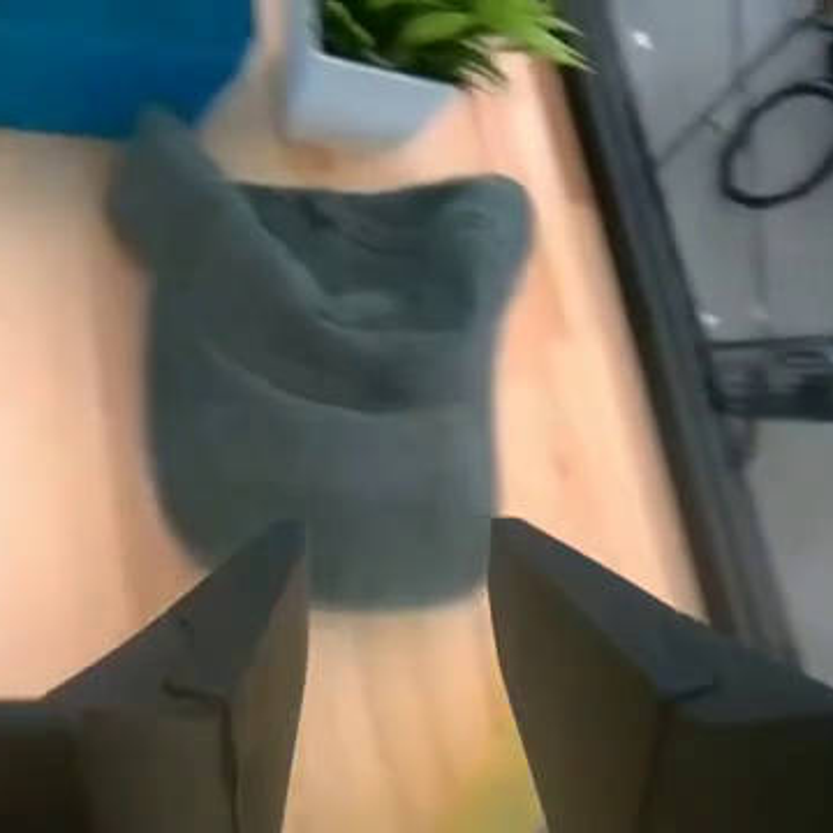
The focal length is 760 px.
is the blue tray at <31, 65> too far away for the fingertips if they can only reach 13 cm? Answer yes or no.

Yes.

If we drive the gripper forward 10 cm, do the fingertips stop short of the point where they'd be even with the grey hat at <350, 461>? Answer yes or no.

Yes.

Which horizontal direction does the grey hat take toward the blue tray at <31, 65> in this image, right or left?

Left.

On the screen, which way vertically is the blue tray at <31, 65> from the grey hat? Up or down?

Up.

